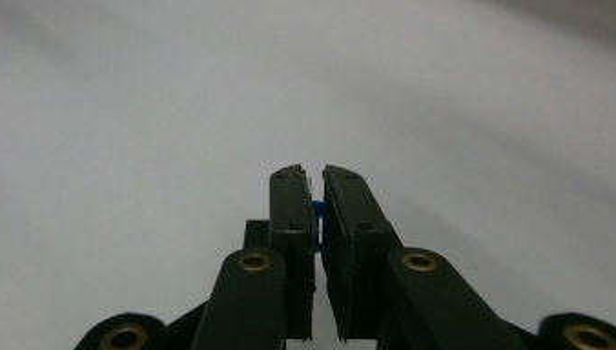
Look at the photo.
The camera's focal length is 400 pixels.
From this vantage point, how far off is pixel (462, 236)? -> Estimated at 132 millimetres.
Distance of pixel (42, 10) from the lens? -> Roughly 213 millimetres from the viewpoint.
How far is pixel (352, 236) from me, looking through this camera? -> Depth: 75 millimetres.
